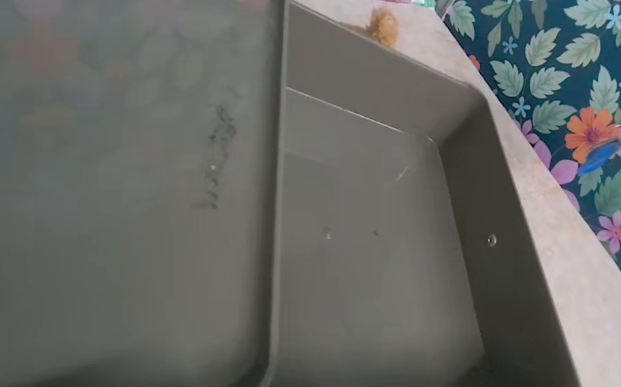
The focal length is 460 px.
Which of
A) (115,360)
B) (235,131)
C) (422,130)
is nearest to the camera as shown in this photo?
(115,360)

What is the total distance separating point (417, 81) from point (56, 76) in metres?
0.19

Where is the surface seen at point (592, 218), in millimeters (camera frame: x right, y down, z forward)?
(454, 41, 654)

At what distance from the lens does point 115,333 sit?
0.431ft

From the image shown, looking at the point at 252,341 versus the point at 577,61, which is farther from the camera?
the point at 577,61

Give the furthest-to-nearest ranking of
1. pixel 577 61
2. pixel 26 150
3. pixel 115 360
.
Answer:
pixel 577 61 → pixel 26 150 → pixel 115 360

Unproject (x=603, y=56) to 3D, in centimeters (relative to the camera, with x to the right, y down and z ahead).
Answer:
(44.0, -19.5, 59.5)

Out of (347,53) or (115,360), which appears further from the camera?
(347,53)

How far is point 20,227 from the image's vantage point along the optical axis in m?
0.14

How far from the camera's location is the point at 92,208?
14.7cm

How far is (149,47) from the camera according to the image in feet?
0.61

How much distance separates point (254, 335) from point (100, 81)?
94 mm

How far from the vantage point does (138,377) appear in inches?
5.02

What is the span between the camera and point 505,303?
23.8cm

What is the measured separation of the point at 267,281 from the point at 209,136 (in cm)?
5.6

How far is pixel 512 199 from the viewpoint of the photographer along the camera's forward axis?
24.6 cm

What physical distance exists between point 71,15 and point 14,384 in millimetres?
116

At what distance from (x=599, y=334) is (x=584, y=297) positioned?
0.05 meters

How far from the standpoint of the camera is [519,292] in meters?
0.23

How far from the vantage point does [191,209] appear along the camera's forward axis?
0.16 meters

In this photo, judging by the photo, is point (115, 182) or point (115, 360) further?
point (115, 182)

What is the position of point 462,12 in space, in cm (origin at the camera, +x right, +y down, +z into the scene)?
(27.9, -31.5, 78.8)

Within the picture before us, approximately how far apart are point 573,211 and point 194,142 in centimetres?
62.8
